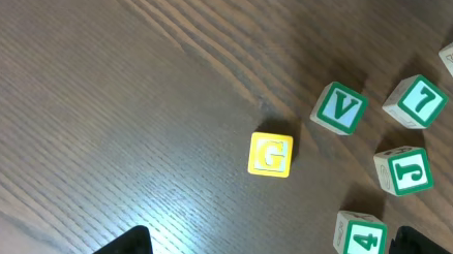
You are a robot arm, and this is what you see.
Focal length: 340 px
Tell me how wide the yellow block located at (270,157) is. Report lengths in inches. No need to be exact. Approximately 1 inch.
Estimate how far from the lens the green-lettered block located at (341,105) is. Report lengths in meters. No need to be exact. 0.25 meters.
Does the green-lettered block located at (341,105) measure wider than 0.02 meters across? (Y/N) Y
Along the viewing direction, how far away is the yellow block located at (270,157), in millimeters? The camera is 243 millimeters from the yellow block located at (270,157).
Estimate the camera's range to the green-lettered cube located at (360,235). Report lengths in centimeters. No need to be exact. It's roughly 25 centimeters from the lens.
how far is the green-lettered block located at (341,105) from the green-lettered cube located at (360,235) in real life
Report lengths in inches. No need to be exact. I'd say 4 inches.
